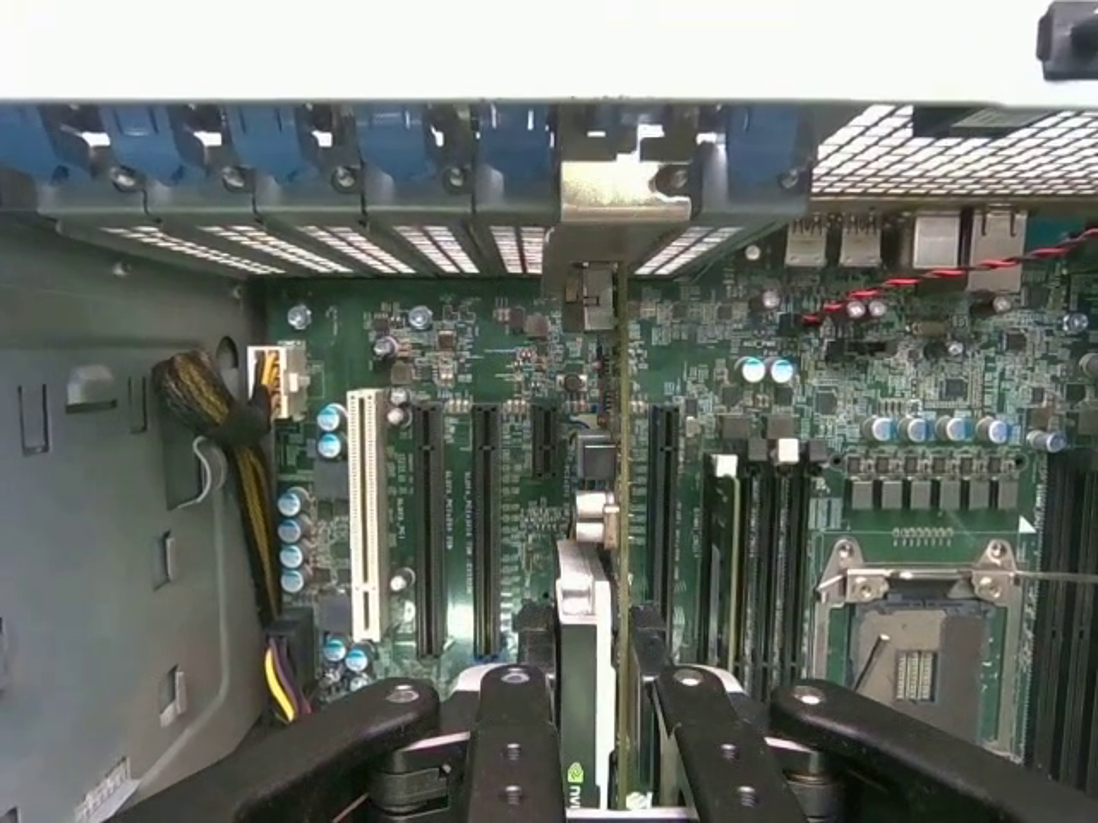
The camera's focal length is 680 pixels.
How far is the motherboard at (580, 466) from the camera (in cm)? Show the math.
Real size ≈ 27.7 cm
Endpoints: (276, 441), (1045, 506)
Size in pixels = √((1045 - 276)² + (506 - 441)²) = 772 px
Distance = focal length × real size / size in pixels = 680 × 27.7 / 772 = 24.4 cm
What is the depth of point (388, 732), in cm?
9.4
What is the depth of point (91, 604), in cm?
15.3
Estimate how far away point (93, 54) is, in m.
0.082
